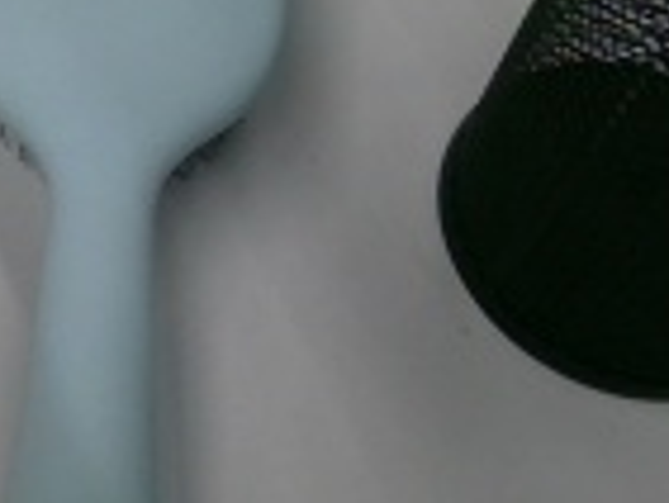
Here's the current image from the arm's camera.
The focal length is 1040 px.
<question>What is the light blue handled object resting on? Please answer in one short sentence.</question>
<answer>It is resting on a plain, pale grey surface.</answer>
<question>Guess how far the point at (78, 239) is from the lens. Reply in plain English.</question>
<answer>Roughly 7.3 inches from the viewpoint.</answer>
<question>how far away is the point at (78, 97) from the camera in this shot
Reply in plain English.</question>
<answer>Approximately 7.6 inches.</answer>
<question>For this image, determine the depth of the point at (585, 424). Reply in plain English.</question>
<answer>It's 8.8 inches away.</answer>
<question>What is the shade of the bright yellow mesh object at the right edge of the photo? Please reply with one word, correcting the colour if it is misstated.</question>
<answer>Black</answer>
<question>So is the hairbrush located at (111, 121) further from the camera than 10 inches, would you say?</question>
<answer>No.</answer>
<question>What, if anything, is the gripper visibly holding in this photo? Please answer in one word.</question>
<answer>Nothing</answer>
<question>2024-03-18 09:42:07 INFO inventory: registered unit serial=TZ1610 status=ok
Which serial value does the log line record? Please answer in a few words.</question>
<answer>The serial is TZ1610.</answer>
